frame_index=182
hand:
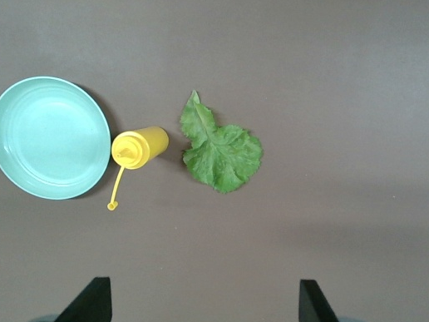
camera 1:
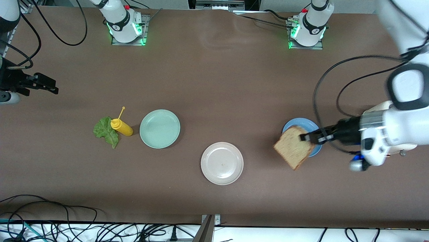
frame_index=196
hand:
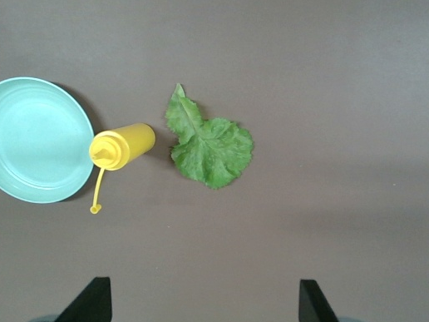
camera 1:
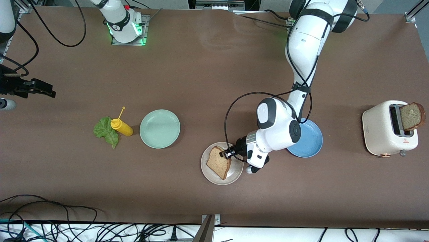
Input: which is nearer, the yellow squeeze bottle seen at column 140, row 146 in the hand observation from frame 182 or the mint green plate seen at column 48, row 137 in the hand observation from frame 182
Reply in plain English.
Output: The yellow squeeze bottle seen at column 140, row 146 in the hand observation from frame 182 and the mint green plate seen at column 48, row 137 in the hand observation from frame 182 differ in depth, and the closer of them is the yellow squeeze bottle.
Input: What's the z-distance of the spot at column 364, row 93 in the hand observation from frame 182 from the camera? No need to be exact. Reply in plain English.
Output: The distance from the camera to the spot at column 364, row 93 in the hand observation from frame 182 is 505 mm.
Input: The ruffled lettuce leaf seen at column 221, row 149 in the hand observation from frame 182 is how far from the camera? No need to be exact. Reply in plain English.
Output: The ruffled lettuce leaf seen at column 221, row 149 in the hand observation from frame 182 lies at roughly 529 mm from the camera.
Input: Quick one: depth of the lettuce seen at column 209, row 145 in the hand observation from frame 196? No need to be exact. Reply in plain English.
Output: The camera depth at the lettuce seen at column 209, row 145 in the hand observation from frame 196 is 508 mm.
